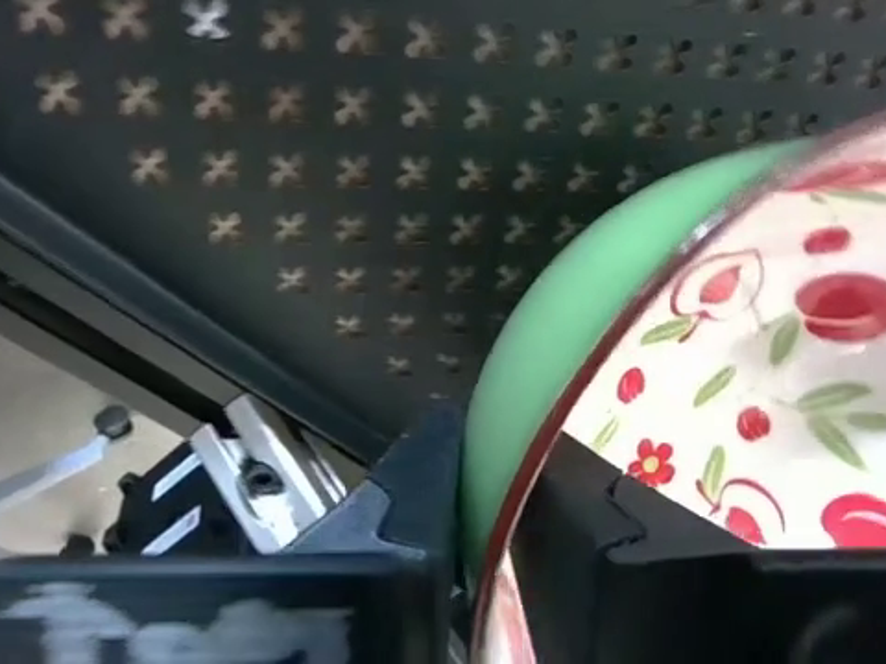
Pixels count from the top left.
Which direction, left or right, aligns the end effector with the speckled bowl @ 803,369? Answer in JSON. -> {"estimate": "right"}
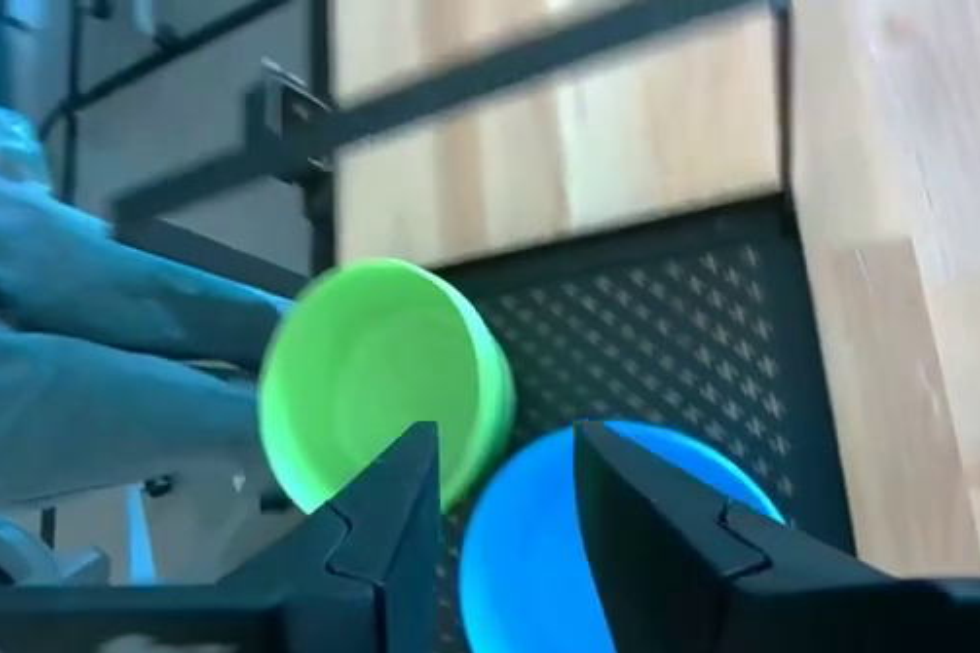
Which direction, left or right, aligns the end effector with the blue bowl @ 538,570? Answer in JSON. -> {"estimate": "right"}
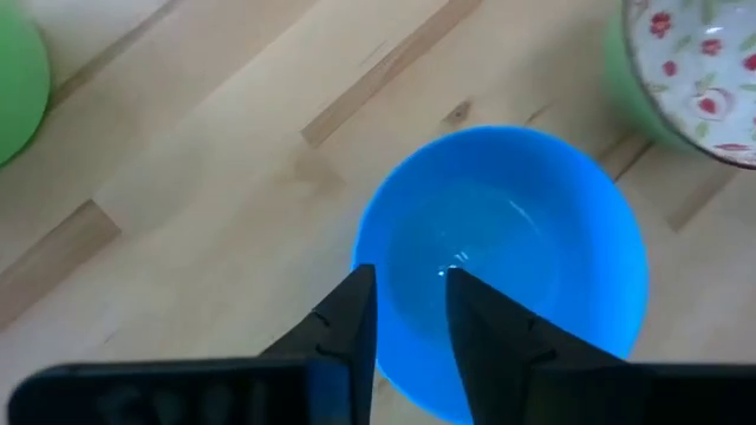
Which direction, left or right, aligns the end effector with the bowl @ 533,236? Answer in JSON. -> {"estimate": "right"}
